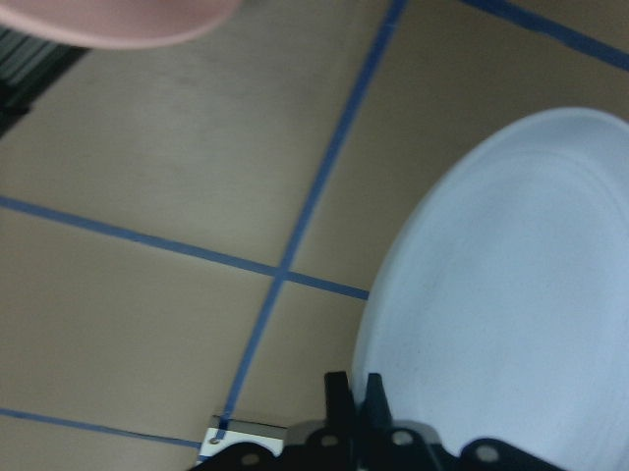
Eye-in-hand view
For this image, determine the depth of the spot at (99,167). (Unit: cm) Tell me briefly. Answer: Looks like 33.5 cm.
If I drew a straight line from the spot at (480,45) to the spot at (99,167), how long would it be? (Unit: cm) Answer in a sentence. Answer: It's about 28.2 cm.
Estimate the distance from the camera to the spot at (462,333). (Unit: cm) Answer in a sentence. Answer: It's about 19.7 cm away.
